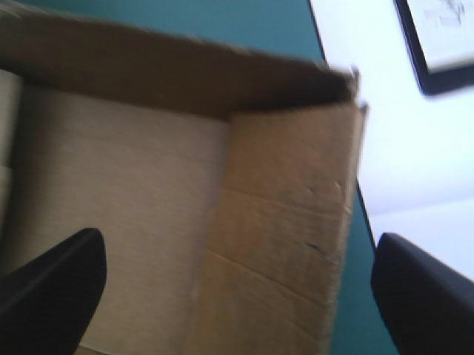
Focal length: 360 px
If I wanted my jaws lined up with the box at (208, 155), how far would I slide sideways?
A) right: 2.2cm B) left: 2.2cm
B) left: 2.2cm
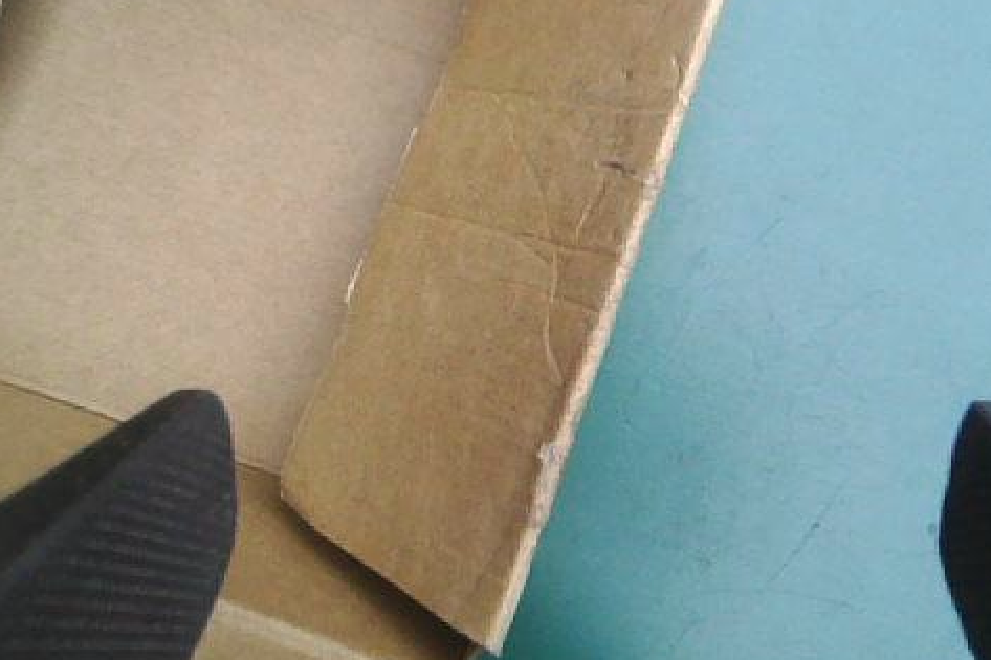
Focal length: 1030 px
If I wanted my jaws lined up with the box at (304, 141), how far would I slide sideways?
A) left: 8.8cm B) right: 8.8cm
A) left: 8.8cm
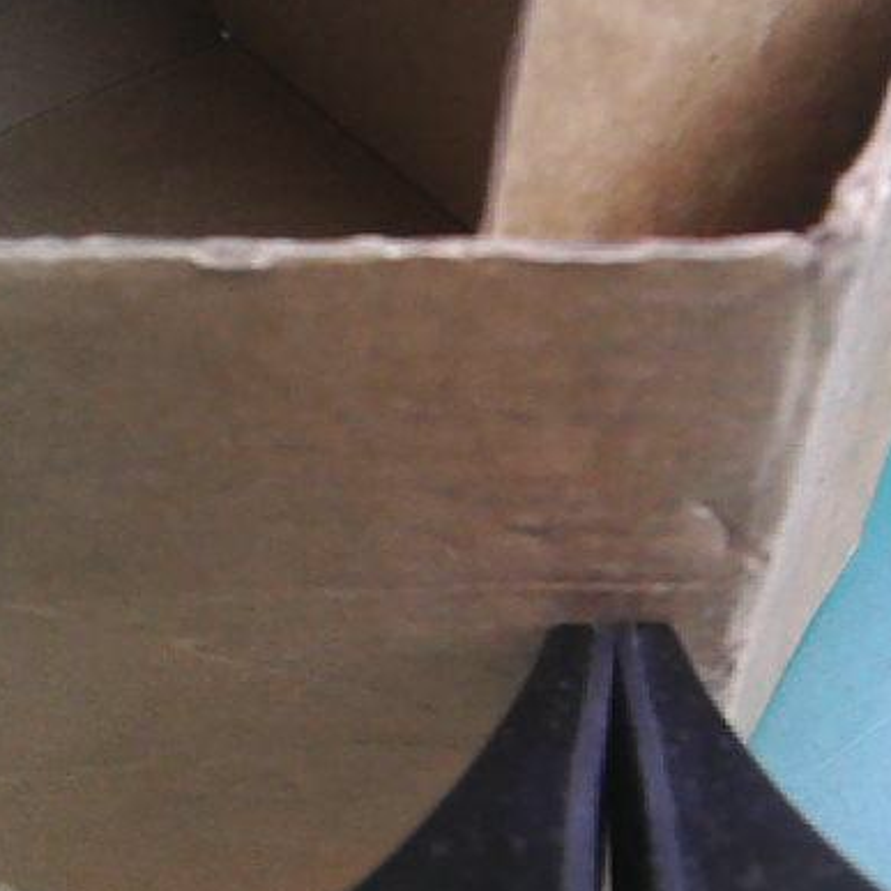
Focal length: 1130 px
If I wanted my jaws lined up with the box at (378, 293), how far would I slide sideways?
Left: 1.8cm
